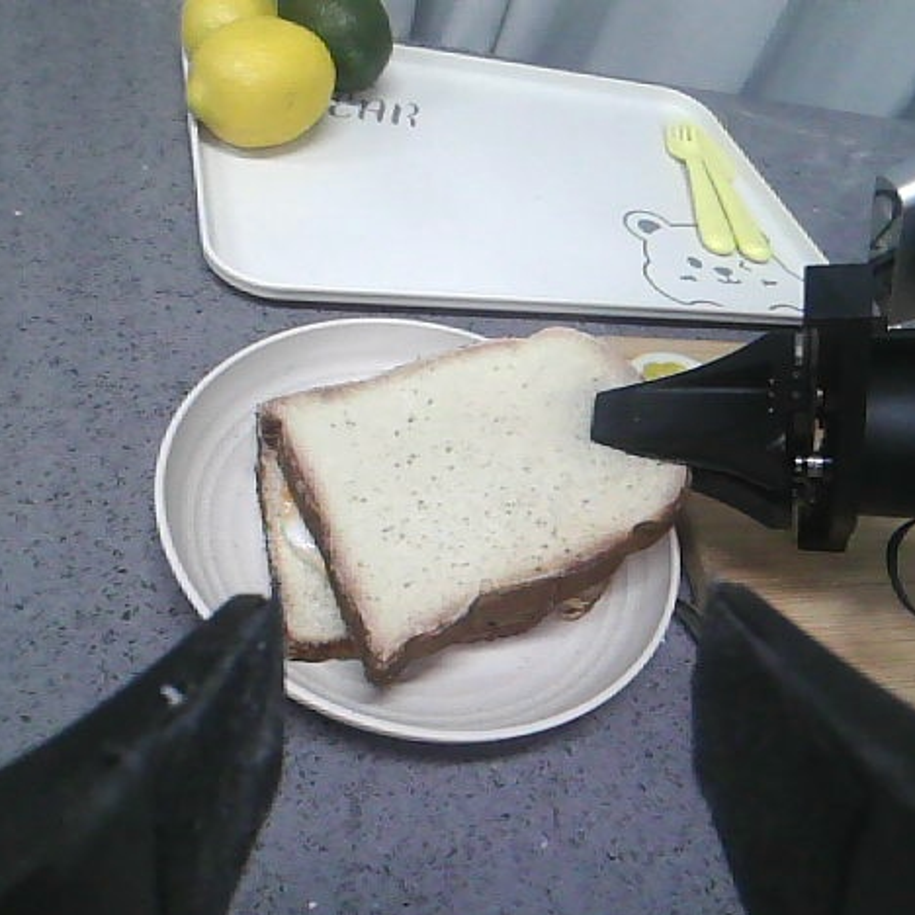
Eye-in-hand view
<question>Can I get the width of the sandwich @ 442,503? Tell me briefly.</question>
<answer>The sandwich @ 442,503: about 5.2 inches.</answer>
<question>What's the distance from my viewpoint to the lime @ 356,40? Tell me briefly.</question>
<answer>I'd estimate 21.2 inches.</answer>
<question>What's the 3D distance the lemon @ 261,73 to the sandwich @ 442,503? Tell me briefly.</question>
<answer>Straight line: 10.8 inches.</answer>
